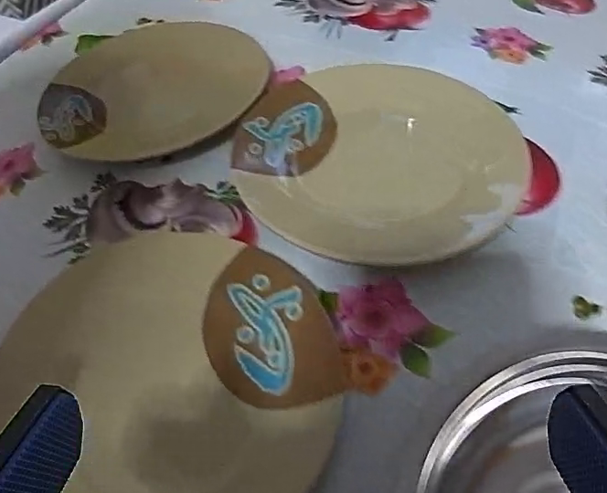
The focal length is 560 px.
In the real scene, the point at (135, 303) and the point at (51, 179) are separated by 11.9 cm, point to point.
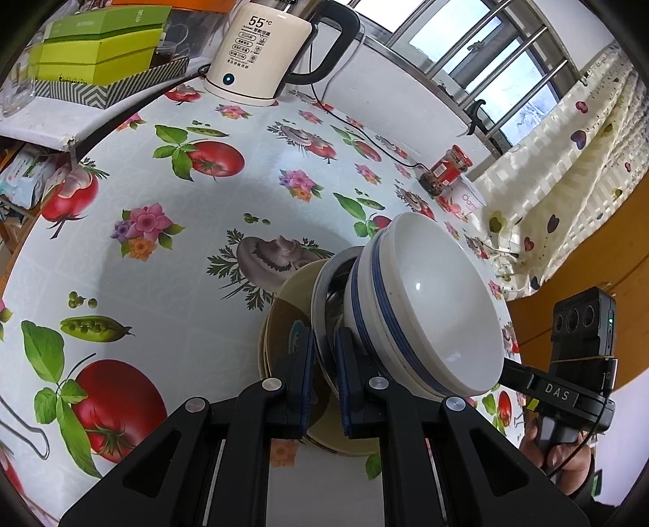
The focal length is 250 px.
In the real scene, the red-lidded jar at pixel (446, 170) and the table at pixel (183, 251) are separated by 55.5 cm, point to point.
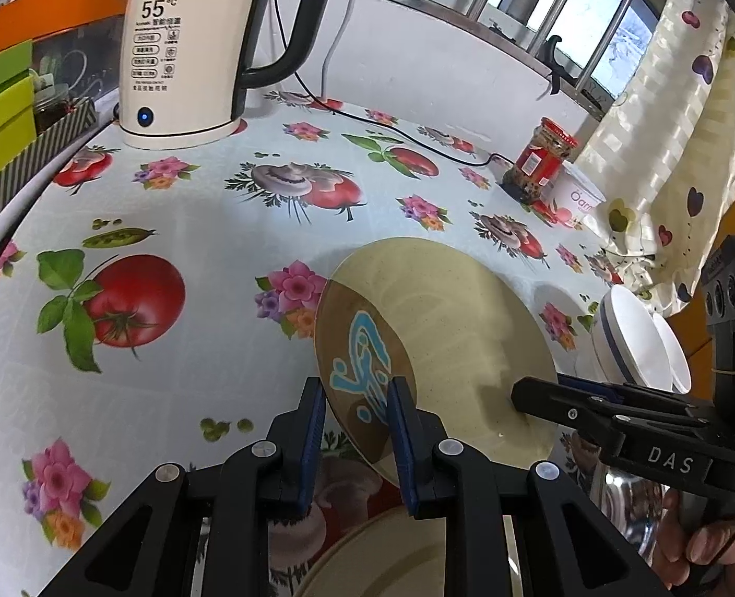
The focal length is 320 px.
In the real scene, the tan plate at pixel (449, 342) and the flowered tablecloth at pixel (188, 227) are separated by 18.6 cm, point to point.
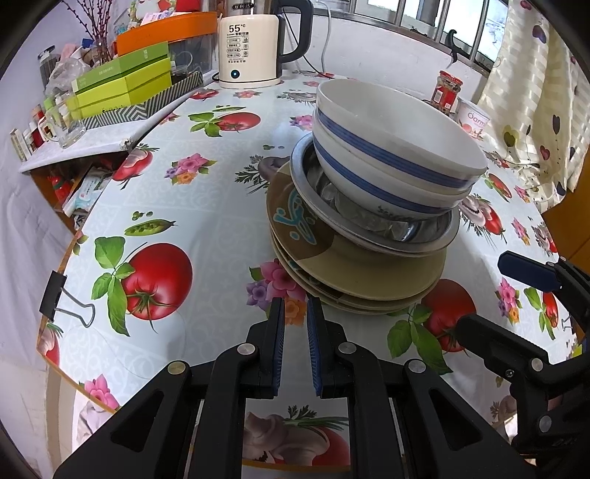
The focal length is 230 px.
In the real scene, the point at (135, 167) and the steel bowl at pixel (406, 232) are separated by 30.4 cm, point to point.
